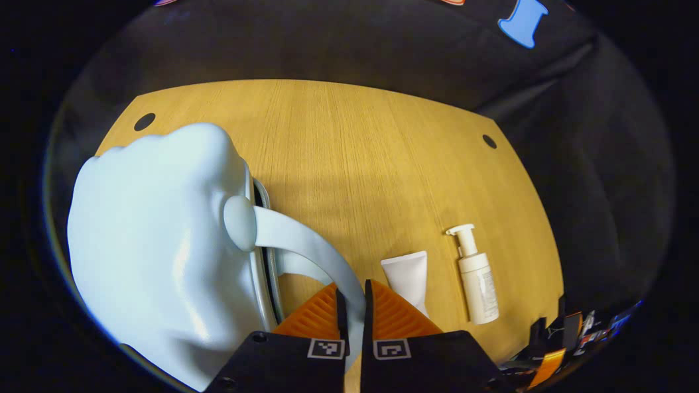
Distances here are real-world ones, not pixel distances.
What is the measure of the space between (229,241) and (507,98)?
781 mm

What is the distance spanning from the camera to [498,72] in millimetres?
386

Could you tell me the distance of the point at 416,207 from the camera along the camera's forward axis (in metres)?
0.304

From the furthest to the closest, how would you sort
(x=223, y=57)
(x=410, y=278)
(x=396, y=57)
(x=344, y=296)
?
(x=396, y=57) → (x=223, y=57) → (x=410, y=278) → (x=344, y=296)

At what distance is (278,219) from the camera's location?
0.122 m

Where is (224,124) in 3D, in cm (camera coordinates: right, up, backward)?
(-21.9, 14.1, -30.3)

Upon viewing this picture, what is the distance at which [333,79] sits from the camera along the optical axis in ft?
1.405

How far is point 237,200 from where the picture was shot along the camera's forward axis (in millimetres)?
108

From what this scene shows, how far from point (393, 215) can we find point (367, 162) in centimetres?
10.1

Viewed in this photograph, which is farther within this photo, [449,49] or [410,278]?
[449,49]

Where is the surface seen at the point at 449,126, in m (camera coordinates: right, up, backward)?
(0.247, 0.199, -0.460)

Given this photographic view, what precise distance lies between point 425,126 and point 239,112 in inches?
15.08

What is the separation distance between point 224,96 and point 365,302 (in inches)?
18.64

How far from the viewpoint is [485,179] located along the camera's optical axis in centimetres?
39.2

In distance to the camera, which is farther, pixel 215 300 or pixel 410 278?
pixel 410 278

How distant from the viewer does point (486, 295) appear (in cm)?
21.1

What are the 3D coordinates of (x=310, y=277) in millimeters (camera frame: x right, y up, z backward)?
(-44, -100, -214)

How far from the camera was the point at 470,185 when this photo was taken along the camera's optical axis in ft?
1.198

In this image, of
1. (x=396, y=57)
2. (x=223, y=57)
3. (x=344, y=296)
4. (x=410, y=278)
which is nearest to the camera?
(x=344, y=296)

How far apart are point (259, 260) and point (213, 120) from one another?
325mm

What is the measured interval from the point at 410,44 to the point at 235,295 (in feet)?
1.769

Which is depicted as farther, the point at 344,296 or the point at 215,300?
the point at 344,296

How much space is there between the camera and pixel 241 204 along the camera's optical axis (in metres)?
0.109
